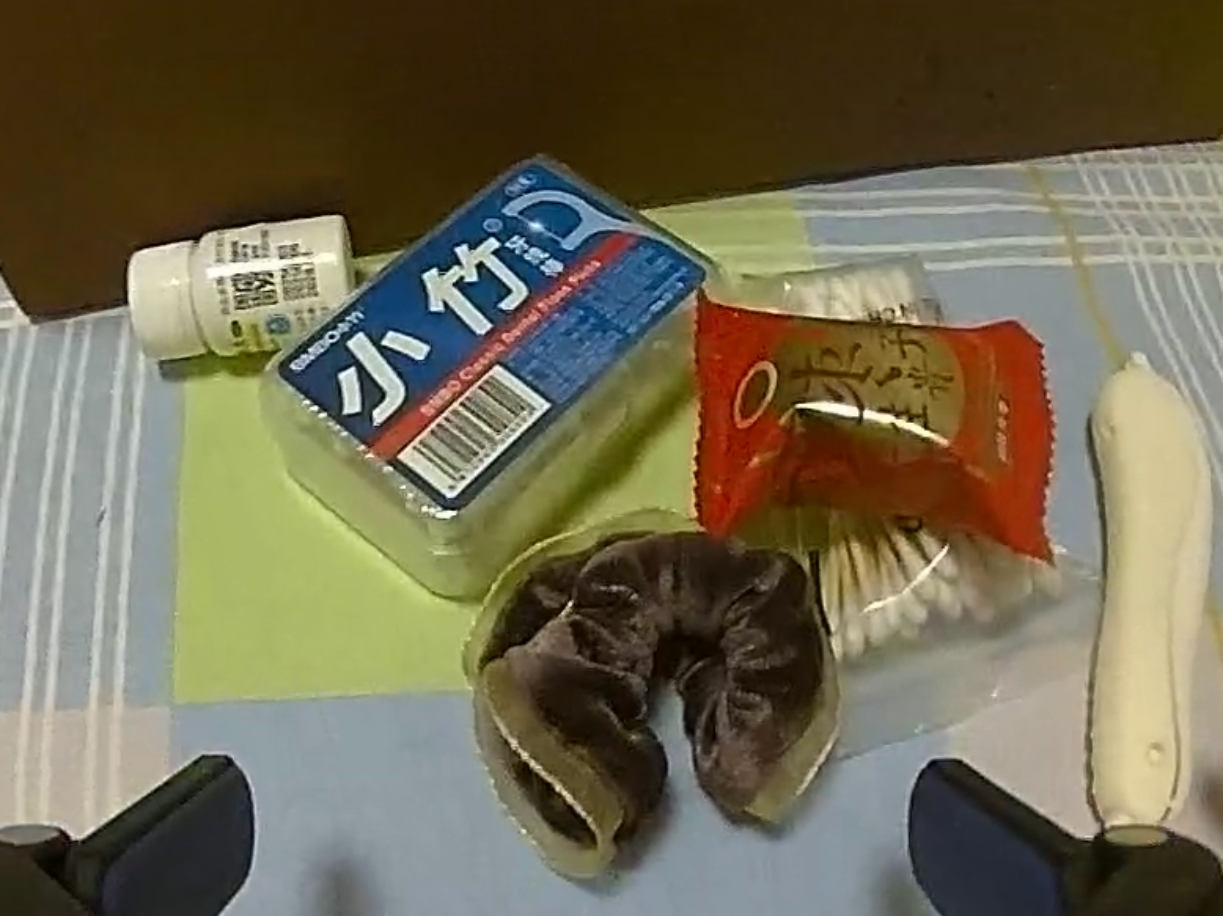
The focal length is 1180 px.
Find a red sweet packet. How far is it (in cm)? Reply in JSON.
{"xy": [821, 414], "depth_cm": 19.3}
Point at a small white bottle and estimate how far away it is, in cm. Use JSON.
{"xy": [244, 285], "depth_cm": 23.1}
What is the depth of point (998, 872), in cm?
11.4
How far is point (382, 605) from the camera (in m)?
0.224
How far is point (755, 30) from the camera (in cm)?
23.3
